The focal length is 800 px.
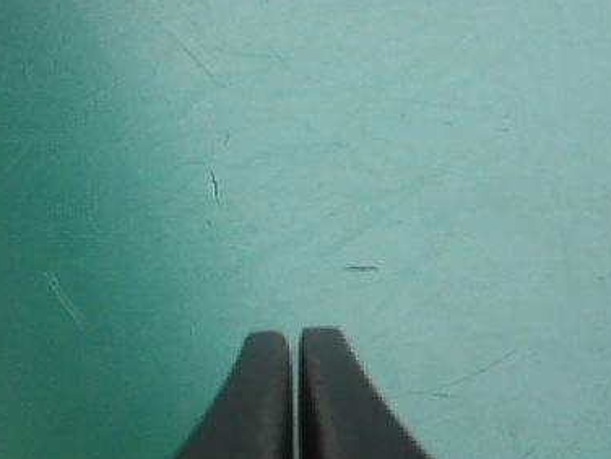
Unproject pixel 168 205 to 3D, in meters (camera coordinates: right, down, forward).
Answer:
(-0.040, -0.007, 0.233)

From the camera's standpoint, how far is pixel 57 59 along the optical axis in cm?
24.7

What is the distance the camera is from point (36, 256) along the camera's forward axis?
0.23m

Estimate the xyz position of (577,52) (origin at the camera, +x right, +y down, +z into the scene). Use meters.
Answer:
(0.084, -0.055, 0.248)

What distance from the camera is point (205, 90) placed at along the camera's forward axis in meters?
0.24

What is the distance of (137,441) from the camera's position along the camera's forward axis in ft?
0.70

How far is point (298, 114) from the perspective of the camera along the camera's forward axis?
0.792 feet

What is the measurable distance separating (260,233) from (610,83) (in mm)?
116

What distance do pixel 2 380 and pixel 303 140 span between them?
0.11 meters

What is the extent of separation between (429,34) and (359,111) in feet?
0.11

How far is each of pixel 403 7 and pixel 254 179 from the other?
0.07 m

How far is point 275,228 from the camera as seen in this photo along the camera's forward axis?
0.757 feet

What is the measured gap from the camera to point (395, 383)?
0.716ft

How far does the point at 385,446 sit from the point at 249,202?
153mm

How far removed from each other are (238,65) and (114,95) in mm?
39

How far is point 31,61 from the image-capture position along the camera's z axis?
0.809ft

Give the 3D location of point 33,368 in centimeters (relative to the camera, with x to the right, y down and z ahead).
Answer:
(-7.3, 3.7, 21.9)

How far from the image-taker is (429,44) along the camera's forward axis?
24.9cm
